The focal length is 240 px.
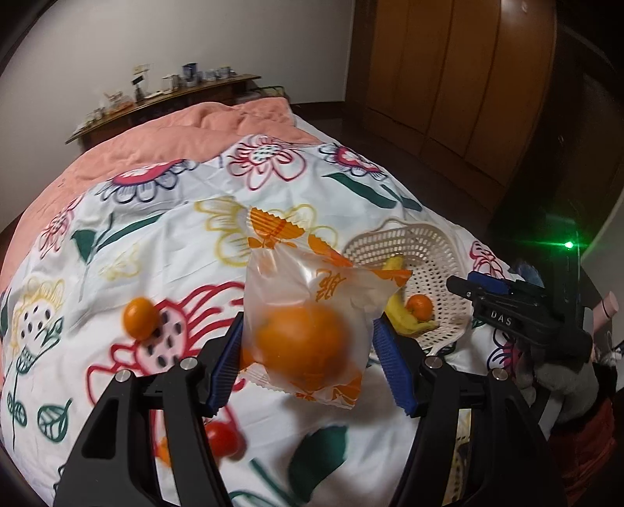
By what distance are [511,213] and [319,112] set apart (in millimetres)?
2790

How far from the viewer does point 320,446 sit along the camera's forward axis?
0.400ft

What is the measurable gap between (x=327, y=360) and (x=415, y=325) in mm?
238

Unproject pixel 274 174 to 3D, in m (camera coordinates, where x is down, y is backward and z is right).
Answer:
(-0.164, -0.468, -0.072)

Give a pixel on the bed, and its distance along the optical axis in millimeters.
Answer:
[187, 242], 259 millimeters

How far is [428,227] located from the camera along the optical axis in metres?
0.300

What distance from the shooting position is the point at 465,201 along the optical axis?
60.40 inches

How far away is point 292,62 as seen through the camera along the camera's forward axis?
2269 mm

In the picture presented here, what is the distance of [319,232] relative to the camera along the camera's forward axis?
0.387 meters

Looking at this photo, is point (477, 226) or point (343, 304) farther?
point (477, 226)

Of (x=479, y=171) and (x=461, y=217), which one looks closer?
(x=479, y=171)

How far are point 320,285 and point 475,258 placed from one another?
0.416m

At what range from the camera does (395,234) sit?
31.7 centimetres

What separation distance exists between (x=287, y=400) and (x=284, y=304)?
10.3 centimetres

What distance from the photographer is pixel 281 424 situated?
13.6 centimetres

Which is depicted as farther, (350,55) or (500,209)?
(350,55)

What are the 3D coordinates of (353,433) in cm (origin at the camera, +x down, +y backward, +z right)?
(12.0, -12.7, 3.0)

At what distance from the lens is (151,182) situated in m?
0.369
